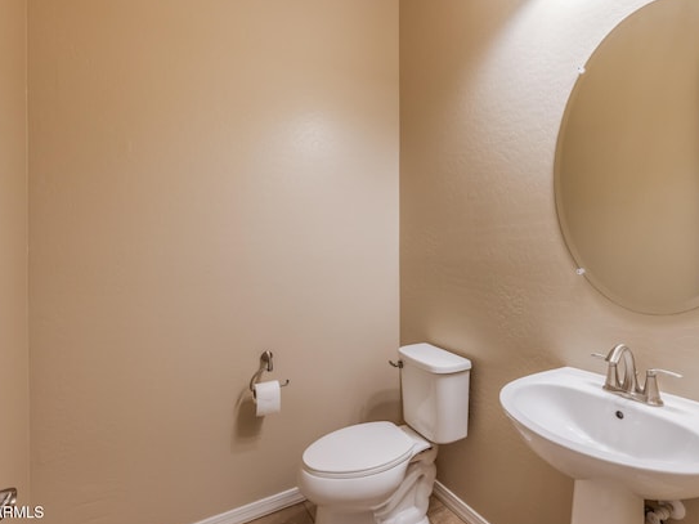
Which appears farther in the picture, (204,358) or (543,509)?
(204,358)

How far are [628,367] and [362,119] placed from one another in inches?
63.2

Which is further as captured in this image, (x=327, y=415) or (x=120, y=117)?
(x=327, y=415)

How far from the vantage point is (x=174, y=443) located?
1552 millimetres

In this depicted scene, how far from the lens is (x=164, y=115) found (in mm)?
1505

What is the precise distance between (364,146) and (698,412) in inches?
65.9

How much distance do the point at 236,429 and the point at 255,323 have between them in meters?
0.49

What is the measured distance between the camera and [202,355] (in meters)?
1.59

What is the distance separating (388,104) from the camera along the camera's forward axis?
202 centimetres

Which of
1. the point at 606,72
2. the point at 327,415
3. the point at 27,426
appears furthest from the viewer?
the point at 327,415

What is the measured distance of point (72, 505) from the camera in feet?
4.60

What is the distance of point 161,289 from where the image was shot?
1521 mm

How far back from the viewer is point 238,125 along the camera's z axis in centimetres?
163

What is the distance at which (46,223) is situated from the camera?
1353mm

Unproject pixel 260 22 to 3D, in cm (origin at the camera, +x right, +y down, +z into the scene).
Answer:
(-41, -111, 167)

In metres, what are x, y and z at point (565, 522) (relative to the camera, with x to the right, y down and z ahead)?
(0.75, 0.89, 1.20)

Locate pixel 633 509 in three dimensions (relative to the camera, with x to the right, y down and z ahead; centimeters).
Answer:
(71, 61, 86)

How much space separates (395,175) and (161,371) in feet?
4.94

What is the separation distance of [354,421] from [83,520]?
1183 mm

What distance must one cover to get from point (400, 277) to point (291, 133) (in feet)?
3.16

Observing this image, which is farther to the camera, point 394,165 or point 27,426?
point 394,165

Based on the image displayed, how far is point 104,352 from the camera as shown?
1.44 meters

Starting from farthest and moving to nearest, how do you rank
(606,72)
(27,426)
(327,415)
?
1. (327,415)
2. (27,426)
3. (606,72)
